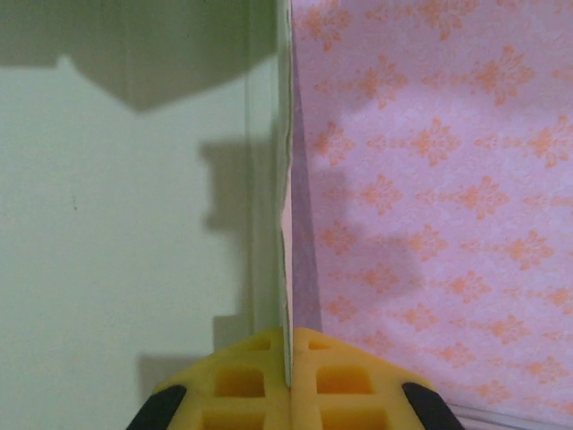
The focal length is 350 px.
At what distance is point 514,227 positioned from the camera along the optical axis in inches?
17.14

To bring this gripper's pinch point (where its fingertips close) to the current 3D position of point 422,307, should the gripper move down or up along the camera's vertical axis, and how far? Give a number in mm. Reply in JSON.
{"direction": "down", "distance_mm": 112}

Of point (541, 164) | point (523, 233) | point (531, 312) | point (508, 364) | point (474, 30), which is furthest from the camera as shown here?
point (508, 364)

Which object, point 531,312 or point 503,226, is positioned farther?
point 531,312

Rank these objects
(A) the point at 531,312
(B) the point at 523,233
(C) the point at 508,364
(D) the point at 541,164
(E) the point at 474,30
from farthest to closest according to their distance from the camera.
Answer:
(C) the point at 508,364 → (A) the point at 531,312 → (B) the point at 523,233 → (D) the point at 541,164 → (E) the point at 474,30

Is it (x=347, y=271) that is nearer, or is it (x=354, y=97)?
(x=354, y=97)

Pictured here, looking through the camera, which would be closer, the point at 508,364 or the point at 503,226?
the point at 503,226

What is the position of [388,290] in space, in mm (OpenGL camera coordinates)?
(152, -122, -542)

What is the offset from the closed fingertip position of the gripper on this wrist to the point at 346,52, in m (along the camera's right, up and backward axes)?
(0.063, 0.216, -0.301)

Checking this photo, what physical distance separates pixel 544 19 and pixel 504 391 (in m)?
0.543

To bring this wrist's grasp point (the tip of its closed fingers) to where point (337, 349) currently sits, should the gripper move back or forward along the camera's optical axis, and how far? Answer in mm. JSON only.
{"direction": "back", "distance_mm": 17}

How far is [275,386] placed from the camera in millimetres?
65

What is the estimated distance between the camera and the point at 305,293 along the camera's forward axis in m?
0.500

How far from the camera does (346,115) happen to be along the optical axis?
42.9 cm

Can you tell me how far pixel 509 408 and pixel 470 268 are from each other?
0.295 metres

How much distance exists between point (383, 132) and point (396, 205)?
0.102 meters

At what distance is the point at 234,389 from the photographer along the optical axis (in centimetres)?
7.3

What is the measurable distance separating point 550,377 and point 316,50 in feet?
1.912

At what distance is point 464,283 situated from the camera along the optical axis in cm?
49.6

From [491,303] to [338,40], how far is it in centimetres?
41.3

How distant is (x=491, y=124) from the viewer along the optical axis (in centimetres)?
38.7

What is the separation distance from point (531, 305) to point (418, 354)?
0.194m

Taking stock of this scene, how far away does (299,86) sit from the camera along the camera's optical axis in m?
0.428

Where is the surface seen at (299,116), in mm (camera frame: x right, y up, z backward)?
(12, 120, -436)

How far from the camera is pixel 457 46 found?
361 mm

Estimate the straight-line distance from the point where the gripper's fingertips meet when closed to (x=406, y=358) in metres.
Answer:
0.589

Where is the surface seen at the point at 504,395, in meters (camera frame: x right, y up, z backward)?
(0.354, -0.303, -0.573)
